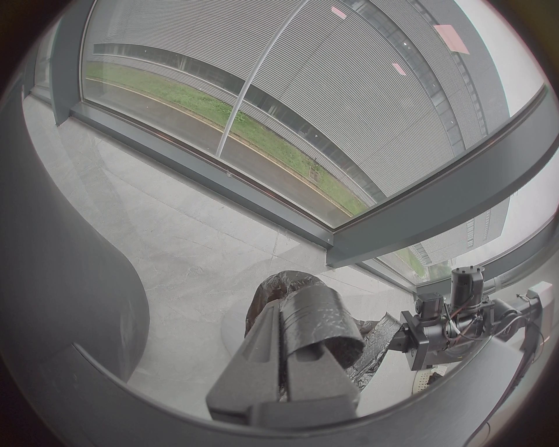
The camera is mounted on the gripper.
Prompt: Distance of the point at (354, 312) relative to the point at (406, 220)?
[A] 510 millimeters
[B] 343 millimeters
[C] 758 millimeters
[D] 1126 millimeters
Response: A

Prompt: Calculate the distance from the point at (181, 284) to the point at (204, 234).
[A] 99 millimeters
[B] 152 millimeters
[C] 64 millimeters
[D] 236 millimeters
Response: B

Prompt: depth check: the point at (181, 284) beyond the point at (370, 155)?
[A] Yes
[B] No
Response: B

